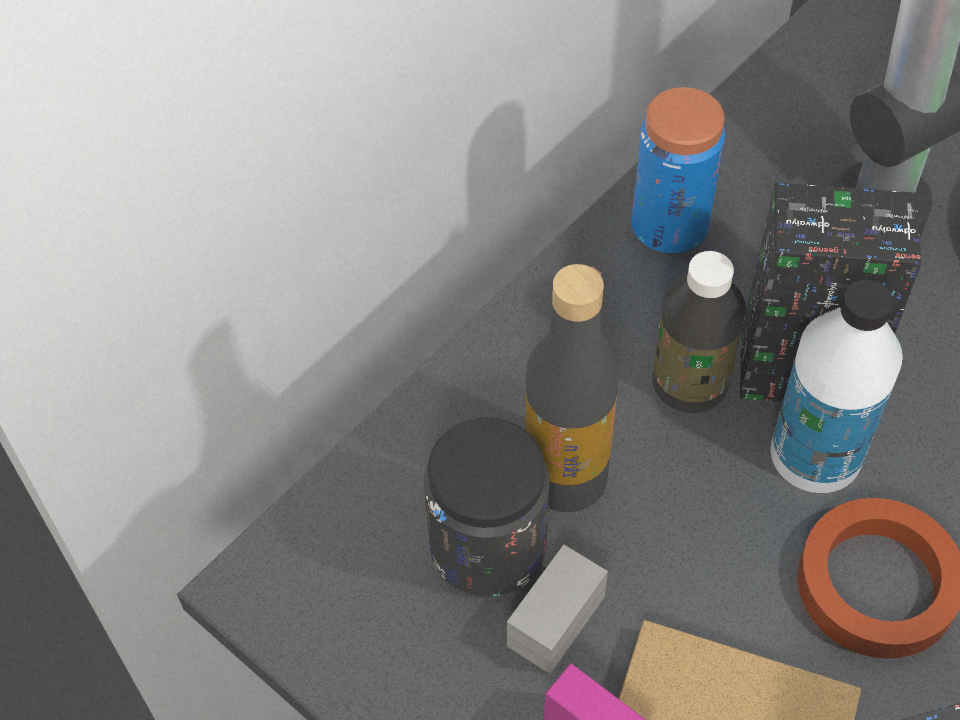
### Which lies at the greater depth: the jar at pixel (677, 169) or the bottle at pixel (573, 392)? Reply in plain English.
Between the jar at pixel (677, 169) and the bottle at pixel (573, 392), the greater distance from the camera belongs to the jar.

### Could you estimate how far the block at pixel (556, 609) is from the camera? Answer in mm. Reply in plain English.
From the lens, the block at pixel (556, 609) is about 976 millimeters away.

### How far does the camera sit from the point at (227, 322)? Answer in mm. Reply in plain English.
The camera is separated from the point at (227, 322) by 1162 millimeters.

### is the point at (871, 2) more distant from the lens than the point at (587, 614)
Yes.

### From this vantage point, how far off is the point at (422, 448)? Answer in mm. Reply in plain English.
From the viewpoint of this photo, the point at (422, 448) is 1092 millimeters away.

### What depth does the camera see the point at (753, 265) at? Answer in mm. Reply in plain English.
The depth at the point at (753, 265) is 1180 millimeters.

### Along the viewing direction, how far away is the point at (735, 367)? Answer in mm. Reply in plain English.
From the viewpoint of this photo, the point at (735, 367) is 1127 millimeters away.

### What's the distance to the point at (865, 488) from the camera position? Answer in mm. Reply in plain English.
From where the picture was taken, the point at (865, 488) is about 1067 millimeters away.

